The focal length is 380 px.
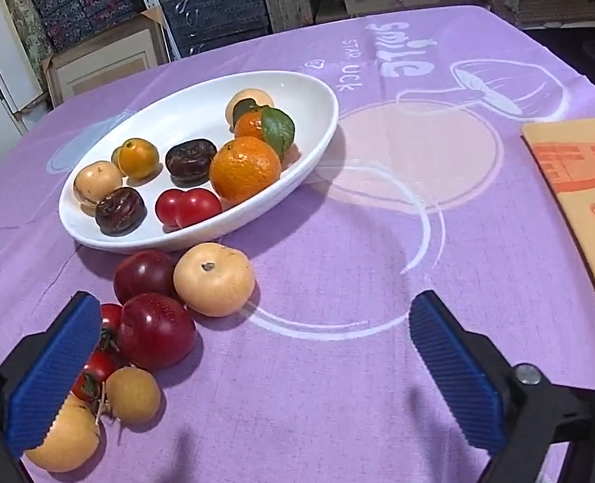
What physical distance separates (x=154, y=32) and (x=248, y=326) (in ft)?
4.425

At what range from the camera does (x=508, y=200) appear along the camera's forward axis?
8.45 inches

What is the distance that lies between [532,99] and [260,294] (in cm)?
30.0

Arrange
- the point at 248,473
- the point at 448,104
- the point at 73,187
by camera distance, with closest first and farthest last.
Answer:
the point at 248,473 < the point at 73,187 < the point at 448,104

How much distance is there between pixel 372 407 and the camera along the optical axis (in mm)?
153

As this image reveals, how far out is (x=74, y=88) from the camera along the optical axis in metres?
1.301

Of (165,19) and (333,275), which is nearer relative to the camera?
(333,275)

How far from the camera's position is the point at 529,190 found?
21.4 centimetres

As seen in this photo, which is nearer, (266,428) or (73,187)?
(266,428)

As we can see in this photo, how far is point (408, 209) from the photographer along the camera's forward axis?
231mm

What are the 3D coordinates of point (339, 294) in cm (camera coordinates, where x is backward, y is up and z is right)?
(-20.1, -2.9, 2.3)

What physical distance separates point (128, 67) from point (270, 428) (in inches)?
57.77

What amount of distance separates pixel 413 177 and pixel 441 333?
0.176 meters

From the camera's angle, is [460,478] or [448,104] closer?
[460,478]

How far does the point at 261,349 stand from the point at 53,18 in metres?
1.828

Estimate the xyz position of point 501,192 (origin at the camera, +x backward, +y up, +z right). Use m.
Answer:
(-0.221, 0.028, 0.136)

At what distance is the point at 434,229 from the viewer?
21.5 centimetres

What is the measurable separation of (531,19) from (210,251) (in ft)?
4.493

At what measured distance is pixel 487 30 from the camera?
42.6 cm

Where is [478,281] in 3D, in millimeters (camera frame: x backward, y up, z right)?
(-183, -23, 96)

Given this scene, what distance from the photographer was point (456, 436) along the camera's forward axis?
5.24 inches

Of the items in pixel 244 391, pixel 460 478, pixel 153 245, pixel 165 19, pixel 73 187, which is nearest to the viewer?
pixel 460 478

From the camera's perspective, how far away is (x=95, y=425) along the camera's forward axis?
0.506 ft
